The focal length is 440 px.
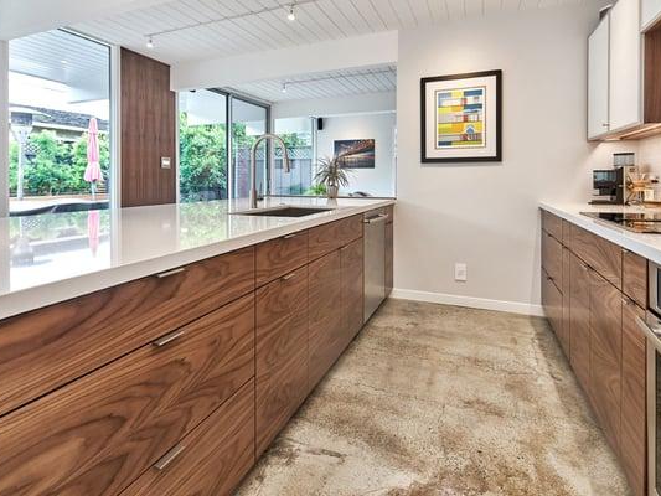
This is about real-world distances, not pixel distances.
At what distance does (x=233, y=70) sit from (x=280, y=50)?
0.59 m

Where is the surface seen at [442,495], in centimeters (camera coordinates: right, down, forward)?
(35, 78, 137)

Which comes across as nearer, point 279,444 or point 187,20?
point 279,444

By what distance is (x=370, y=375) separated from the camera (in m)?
2.27

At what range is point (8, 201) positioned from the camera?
354 centimetres

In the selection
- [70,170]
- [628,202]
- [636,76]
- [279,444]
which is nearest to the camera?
[279,444]

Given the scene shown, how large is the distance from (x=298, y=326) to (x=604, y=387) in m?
1.13

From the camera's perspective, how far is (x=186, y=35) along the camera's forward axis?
12.9 feet

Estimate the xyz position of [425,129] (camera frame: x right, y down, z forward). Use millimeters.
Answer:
(783, -969, 3567)

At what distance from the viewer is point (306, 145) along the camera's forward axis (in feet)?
26.7

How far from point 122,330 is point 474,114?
10.5ft

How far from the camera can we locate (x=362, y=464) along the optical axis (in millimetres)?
1536

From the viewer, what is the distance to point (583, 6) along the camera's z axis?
307 centimetres

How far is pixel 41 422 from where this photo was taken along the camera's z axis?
2.30ft

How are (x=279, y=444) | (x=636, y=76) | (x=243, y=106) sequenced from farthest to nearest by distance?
1. (x=243, y=106)
2. (x=636, y=76)
3. (x=279, y=444)

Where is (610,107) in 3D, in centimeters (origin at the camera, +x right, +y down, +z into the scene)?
(164, -82, 255)

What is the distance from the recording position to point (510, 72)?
3293mm

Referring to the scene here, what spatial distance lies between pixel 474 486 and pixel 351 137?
24.0ft

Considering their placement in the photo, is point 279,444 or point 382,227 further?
point 382,227

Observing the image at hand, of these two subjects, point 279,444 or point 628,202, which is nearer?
point 279,444

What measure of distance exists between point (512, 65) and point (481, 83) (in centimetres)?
25

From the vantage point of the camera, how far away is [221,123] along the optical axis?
5.98 metres

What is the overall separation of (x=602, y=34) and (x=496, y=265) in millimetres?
1704
